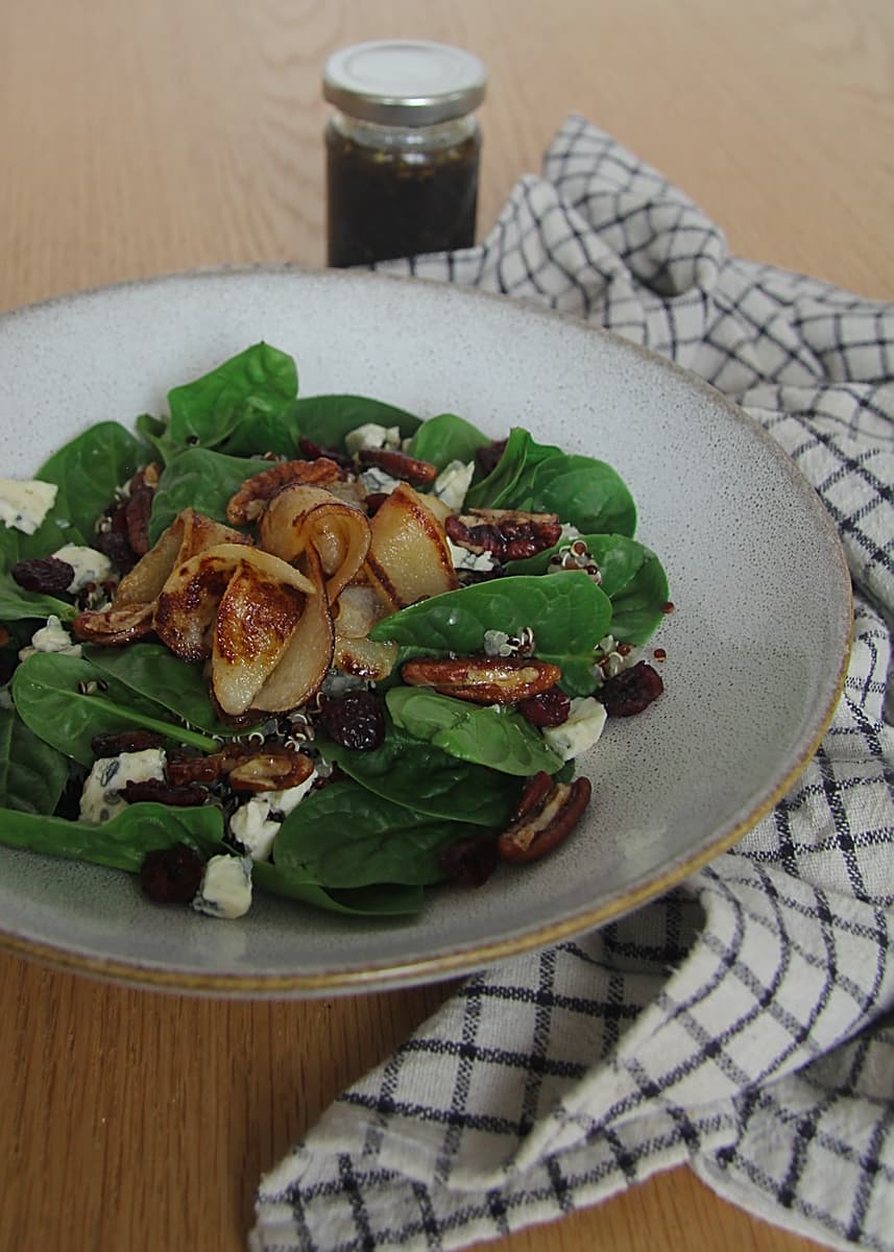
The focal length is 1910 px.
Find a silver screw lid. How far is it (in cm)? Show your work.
Position in the image: (405, 81)
Endpoints: (323, 79), (486, 83)
Apparent size = sqrt((486 - 323)^2 + (83 - 79)^2) = 163 px
Actual size ≈ 5.3 cm
Distance from the camera = focal length * actual size / apparent size = 1910 * 5.3 / 163 = 62.1 cm
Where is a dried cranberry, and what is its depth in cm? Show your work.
Position in the image: (163, 793)
Endpoints: (119, 789), (207, 796)
Apparent size = sqrt((207 - 119)^2 + (796 - 789)^2) = 88 px
Actual size ≈ 2.0 cm
Distance from the camera = focal length * actual size / apparent size = 1910 * 2.0 / 88 = 43.4 cm
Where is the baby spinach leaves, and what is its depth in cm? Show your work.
Position in the image: (510, 612)
Endpoints: (380, 622), (607, 622)
Apparent size = 607 - 380 = 227 px
Actual size ≈ 5.8 cm
Distance from the camera = focal length * actual size / apparent size = 1910 * 5.8 / 227 = 48.8 cm
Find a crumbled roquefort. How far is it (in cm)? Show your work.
Position in the image: (266, 818)
Endpoints: (241, 843), (314, 770)
Apparent size = sqrt((314 - 241)^2 + (843 - 770)^2) = 103 px
Actual size ≈ 2.4 cm
Distance from the camera = focal length * actual size / apparent size = 1910 * 2.4 / 103 = 44.5 cm
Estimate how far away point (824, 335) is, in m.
0.640
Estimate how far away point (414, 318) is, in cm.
57.9
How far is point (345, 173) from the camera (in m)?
0.646
